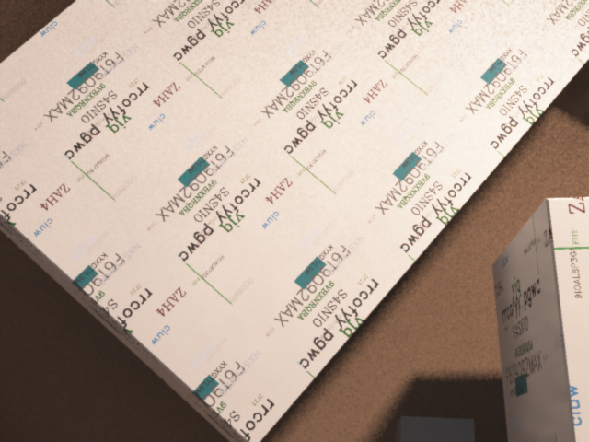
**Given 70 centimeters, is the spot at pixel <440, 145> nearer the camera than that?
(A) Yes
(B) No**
(A) Yes

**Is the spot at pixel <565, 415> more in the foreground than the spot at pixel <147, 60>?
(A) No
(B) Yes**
(B) Yes

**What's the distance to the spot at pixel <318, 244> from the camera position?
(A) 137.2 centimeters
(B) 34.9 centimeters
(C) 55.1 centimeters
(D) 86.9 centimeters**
(B) 34.9 centimeters

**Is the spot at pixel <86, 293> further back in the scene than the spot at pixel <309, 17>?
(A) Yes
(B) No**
(B) No

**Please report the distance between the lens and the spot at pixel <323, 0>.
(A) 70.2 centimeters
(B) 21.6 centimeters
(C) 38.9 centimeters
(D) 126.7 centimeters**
(C) 38.9 centimeters

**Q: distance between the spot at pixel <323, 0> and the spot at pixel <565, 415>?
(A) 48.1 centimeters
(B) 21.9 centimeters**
(B) 21.9 centimeters

